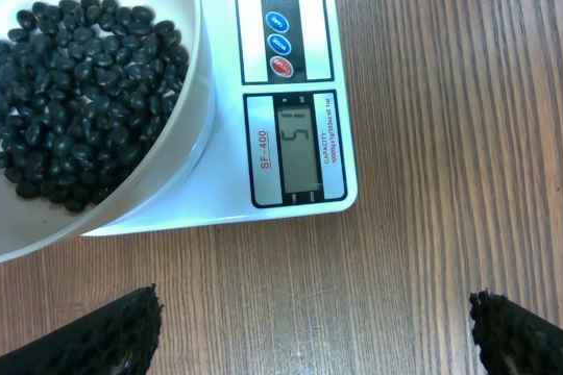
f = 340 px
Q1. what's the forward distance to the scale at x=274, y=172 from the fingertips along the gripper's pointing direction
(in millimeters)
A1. approx. 112 mm

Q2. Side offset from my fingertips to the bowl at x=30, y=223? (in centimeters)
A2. left by 13.9 cm

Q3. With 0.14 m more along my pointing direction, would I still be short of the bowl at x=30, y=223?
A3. no

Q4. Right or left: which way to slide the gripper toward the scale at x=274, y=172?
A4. left

